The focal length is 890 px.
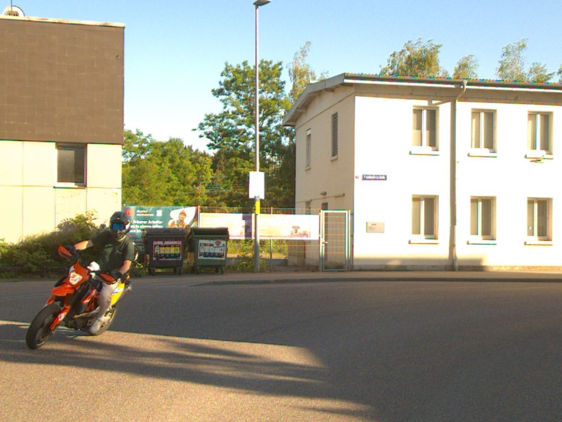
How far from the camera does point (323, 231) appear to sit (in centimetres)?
3085

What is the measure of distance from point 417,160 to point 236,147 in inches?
1480

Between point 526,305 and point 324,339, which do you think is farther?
point 526,305

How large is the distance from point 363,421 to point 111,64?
2301cm

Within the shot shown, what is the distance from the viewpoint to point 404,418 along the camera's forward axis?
24.7ft

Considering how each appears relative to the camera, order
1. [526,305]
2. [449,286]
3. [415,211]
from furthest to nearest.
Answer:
[415,211], [449,286], [526,305]

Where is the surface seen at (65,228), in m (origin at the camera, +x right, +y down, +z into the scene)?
(-6.81, 0.53, 28.22)

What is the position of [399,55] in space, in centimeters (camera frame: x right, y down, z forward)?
(952, -1193, 7146)

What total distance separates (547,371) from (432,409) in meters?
3.05

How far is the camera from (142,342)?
11.9 meters

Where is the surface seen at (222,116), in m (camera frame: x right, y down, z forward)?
(-4.45, -6.84, 67.62)

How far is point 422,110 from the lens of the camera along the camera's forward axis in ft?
104

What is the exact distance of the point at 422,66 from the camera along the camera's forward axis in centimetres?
6406

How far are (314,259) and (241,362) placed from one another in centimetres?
2749

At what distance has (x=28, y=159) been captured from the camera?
91.7 feet

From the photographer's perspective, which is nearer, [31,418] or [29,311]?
[31,418]

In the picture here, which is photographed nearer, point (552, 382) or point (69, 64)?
point (552, 382)

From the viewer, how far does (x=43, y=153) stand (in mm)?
28079

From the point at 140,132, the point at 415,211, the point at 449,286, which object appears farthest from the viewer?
the point at 140,132

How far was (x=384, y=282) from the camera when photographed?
2642 cm

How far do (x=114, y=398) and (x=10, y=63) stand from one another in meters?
21.8

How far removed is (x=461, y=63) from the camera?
68.2 metres

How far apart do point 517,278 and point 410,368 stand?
19631 millimetres
